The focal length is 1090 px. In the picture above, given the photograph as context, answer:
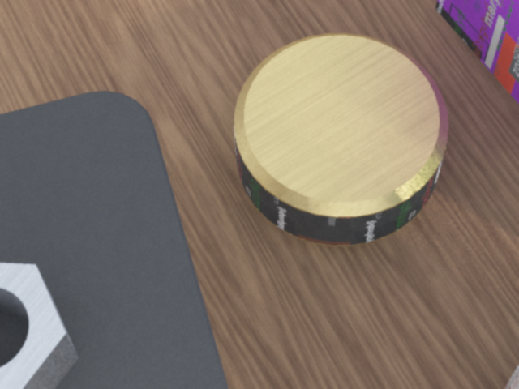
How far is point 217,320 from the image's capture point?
428mm

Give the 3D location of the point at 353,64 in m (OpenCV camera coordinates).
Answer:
(0.038, -0.053, 0.440)

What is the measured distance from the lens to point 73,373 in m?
0.306

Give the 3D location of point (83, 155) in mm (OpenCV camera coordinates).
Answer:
(-54, -12, 338)

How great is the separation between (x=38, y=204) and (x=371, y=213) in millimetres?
138

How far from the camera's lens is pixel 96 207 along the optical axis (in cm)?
32.9

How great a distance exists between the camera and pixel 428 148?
1.383 ft

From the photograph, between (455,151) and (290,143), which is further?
(455,151)

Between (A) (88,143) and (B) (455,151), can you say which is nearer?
(A) (88,143)

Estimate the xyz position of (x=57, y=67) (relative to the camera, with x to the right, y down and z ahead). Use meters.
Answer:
(-0.090, -0.056, 0.484)

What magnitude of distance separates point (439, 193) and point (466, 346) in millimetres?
67

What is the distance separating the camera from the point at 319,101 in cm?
43.2

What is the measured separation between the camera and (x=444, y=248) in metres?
0.440

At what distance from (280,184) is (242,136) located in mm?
26

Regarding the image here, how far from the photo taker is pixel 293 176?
0.417m

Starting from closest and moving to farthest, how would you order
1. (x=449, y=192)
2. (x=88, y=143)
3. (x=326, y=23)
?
1. (x=88, y=143)
2. (x=449, y=192)
3. (x=326, y=23)

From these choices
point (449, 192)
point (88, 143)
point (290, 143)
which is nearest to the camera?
point (88, 143)

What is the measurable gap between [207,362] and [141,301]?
27mm

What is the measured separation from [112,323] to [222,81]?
0.624 ft

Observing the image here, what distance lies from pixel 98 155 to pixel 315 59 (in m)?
0.134

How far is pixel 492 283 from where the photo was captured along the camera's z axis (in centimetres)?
43.3

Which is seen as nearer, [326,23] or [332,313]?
[332,313]

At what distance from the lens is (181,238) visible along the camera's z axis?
324 millimetres
